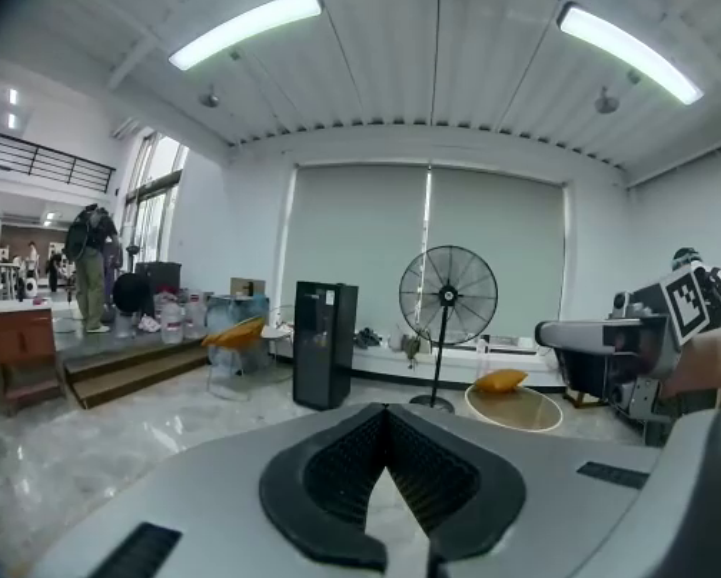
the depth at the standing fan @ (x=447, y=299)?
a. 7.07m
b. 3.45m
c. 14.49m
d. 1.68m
d
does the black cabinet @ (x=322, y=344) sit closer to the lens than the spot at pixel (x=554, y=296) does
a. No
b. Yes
b
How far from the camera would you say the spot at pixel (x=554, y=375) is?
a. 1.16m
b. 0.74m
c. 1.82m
c
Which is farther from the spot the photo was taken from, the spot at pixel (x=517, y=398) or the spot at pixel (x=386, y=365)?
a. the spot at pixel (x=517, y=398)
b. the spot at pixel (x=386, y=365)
b
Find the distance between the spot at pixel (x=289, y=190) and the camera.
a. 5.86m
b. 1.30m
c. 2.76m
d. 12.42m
c
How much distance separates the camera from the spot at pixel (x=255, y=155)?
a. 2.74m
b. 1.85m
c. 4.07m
a
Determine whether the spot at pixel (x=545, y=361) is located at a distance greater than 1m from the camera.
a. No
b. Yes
b
